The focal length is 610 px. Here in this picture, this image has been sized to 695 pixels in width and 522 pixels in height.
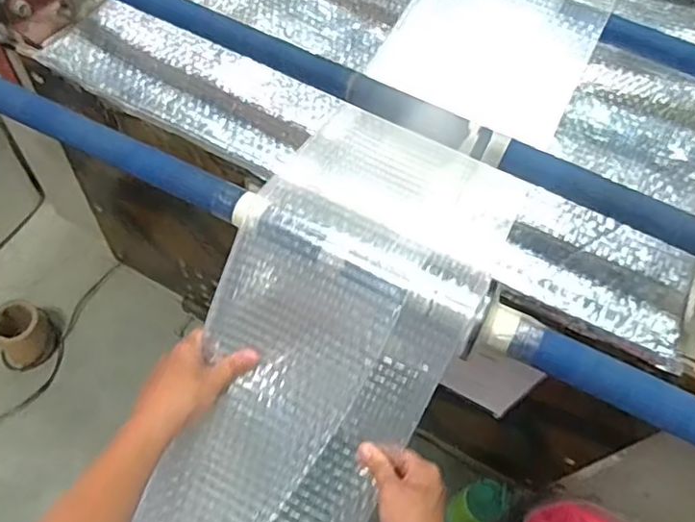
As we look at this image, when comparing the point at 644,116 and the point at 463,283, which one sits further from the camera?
the point at 644,116

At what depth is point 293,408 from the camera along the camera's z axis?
0.569 metres

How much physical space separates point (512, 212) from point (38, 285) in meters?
1.144

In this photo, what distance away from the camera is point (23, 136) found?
1301 mm

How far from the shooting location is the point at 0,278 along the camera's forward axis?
4.581ft

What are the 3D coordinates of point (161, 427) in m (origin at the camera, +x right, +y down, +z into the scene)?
(-0.158, 0.139, 0.519)

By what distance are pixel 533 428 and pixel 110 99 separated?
784 mm

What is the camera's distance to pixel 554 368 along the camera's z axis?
1.710ft

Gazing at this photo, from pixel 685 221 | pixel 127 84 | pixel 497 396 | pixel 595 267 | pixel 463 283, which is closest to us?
pixel 463 283

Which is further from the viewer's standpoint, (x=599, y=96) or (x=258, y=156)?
(x=599, y=96)

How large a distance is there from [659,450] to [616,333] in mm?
310

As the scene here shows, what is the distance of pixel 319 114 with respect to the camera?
2.491 feet

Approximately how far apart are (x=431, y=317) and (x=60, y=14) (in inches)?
26.01

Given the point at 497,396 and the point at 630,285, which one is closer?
the point at 630,285

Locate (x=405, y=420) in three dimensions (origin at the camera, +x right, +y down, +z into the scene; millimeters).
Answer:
(52, 144, 574)

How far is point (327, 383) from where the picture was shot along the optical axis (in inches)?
21.97

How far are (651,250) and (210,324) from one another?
0.481 metres

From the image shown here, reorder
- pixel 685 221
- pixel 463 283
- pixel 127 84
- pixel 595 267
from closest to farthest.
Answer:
pixel 463 283 → pixel 685 221 → pixel 595 267 → pixel 127 84

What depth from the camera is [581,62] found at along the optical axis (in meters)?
0.712

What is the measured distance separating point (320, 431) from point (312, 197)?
0.703 feet

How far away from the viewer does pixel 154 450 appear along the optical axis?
19.88 inches

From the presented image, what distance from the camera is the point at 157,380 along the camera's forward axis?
0.549 m

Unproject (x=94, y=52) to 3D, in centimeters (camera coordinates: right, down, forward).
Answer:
(-33.1, -27.4, 75.9)
